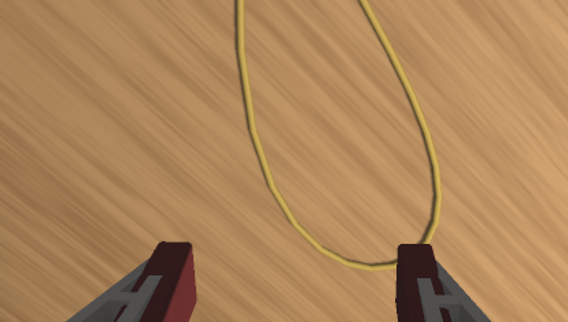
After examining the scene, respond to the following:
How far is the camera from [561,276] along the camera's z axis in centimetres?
37.3

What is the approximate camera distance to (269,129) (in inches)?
13.63

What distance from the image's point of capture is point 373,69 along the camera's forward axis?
32.7 centimetres

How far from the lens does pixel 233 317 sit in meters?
0.40

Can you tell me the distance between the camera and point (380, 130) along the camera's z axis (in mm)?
342

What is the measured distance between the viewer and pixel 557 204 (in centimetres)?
35.3

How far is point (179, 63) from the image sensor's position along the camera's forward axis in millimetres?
334
